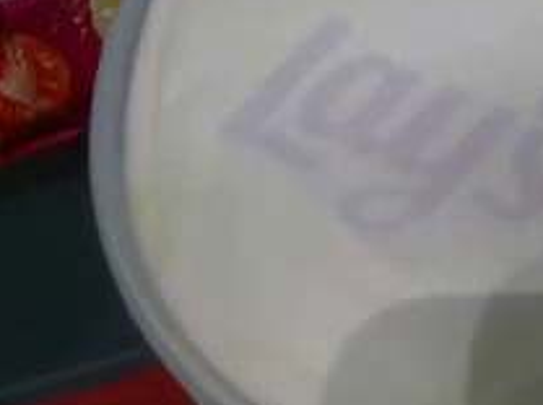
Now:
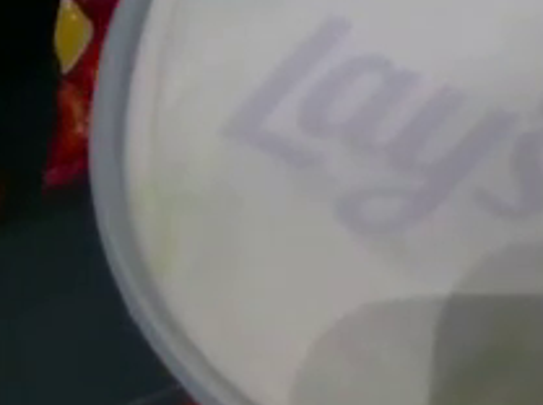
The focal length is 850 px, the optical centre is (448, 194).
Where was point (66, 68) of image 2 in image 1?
out of view
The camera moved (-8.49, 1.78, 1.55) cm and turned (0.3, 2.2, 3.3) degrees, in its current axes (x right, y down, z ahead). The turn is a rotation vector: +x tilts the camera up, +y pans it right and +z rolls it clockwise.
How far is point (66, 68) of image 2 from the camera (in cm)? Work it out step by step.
Same point in image 1: out of view, so can't triangulate
Estimated depth ≈ 41.9 cm
